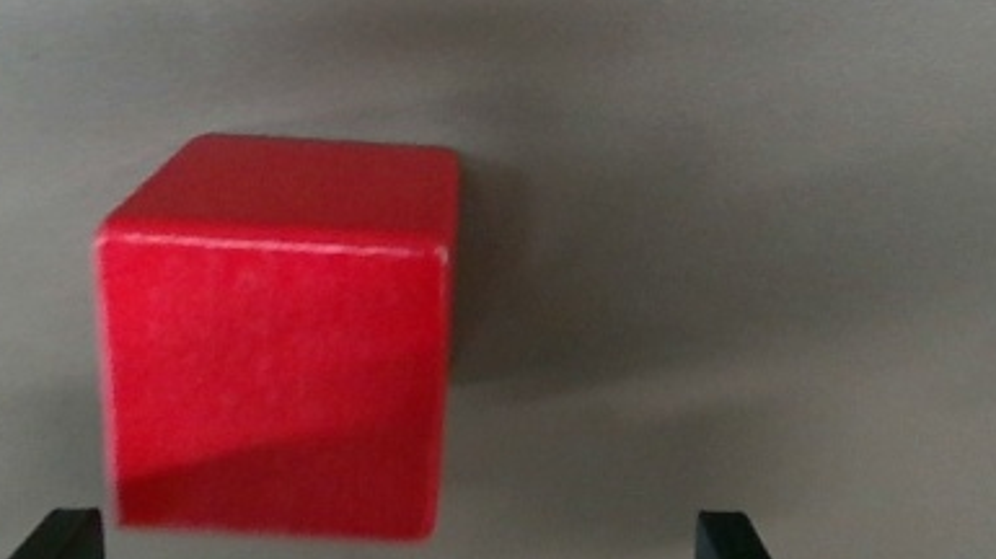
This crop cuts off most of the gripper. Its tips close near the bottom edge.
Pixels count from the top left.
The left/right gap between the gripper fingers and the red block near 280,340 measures 16 millimetres to the left.
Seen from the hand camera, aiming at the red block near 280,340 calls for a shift up.
